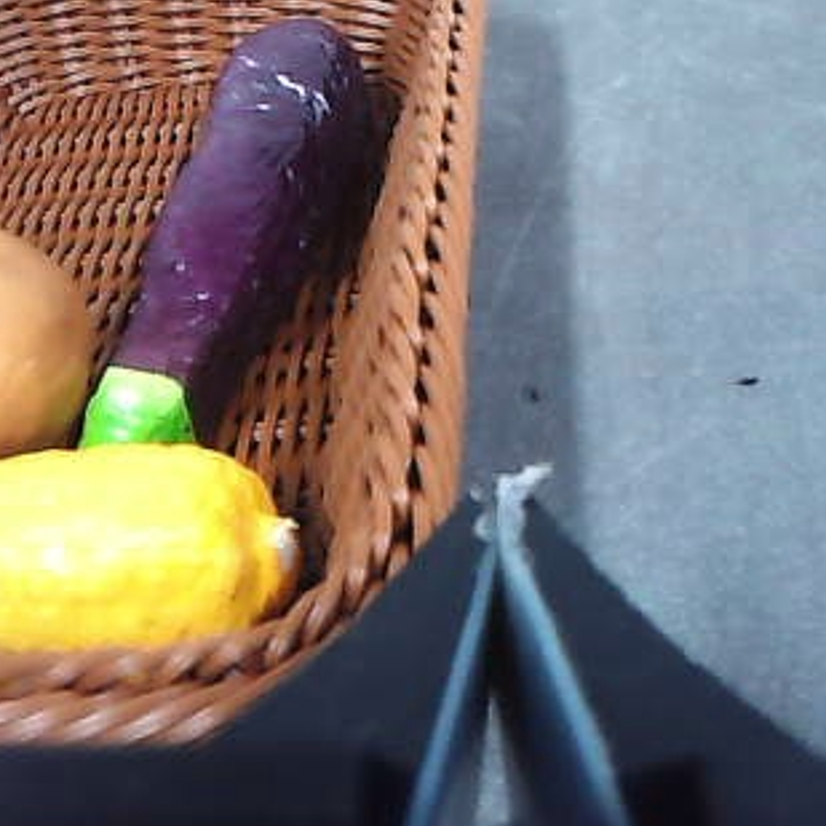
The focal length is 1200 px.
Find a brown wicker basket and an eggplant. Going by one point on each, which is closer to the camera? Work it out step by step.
Brown wicker basket: at (6, 65), depth ≈ 38.8 cm
Eggplant: at (273, 177), depth ≈ 28.8 cm
Compare the depths: 28.8 < 38.8
Answer: eggplant
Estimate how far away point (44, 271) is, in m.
0.25
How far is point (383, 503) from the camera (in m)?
0.19
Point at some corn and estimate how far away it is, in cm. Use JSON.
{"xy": [121, 543], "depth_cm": 20.0}
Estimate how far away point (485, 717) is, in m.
0.11
